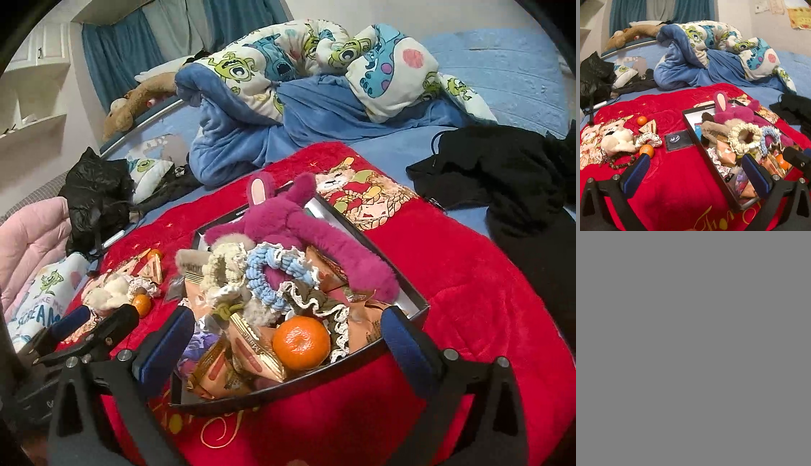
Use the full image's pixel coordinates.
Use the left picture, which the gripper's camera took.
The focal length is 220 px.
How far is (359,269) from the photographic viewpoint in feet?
0.567

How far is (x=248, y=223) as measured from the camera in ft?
0.828

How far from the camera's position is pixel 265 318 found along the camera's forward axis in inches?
6.92

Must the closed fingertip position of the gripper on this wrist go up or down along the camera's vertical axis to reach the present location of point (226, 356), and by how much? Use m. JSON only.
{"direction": "down", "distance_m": 0.047}

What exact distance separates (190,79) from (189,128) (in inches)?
21.17

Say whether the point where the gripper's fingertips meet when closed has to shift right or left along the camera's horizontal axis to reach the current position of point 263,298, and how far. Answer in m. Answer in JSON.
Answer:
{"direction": "left", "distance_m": 0.020}

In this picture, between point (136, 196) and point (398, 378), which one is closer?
point (398, 378)

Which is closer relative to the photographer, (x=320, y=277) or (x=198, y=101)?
(x=320, y=277)

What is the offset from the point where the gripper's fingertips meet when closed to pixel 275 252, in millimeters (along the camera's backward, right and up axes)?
(-36, -10, 30)

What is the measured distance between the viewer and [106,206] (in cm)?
77.5

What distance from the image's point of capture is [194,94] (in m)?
0.702

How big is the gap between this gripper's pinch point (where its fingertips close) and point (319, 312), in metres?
0.032

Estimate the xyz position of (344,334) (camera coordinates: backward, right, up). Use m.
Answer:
(-0.142, 0.040, -0.064)

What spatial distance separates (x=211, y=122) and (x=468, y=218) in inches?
32.28

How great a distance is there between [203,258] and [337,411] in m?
0.197

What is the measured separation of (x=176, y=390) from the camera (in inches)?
5.61

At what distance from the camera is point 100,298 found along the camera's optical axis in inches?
11.24

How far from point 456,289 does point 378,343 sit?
96 mm

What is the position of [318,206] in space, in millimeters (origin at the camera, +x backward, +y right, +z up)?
(-305, 43, 50)

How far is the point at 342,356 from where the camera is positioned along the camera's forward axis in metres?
0.132

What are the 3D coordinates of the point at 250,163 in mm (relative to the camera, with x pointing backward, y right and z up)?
(-773, -135, 292)

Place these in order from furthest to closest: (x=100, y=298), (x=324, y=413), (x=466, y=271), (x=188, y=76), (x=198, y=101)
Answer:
(x=198, y=101) → (x=188, y=76) → (x=100, y=298) → (x=466, y=271) → (x=324, y=413)

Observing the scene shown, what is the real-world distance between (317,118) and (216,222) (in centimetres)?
55.6

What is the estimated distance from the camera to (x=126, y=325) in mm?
113

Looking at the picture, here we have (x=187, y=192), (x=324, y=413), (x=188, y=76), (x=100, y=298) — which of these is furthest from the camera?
(x=187, y=192)

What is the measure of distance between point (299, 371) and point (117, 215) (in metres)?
1.092

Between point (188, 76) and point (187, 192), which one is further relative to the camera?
point (187, 192)
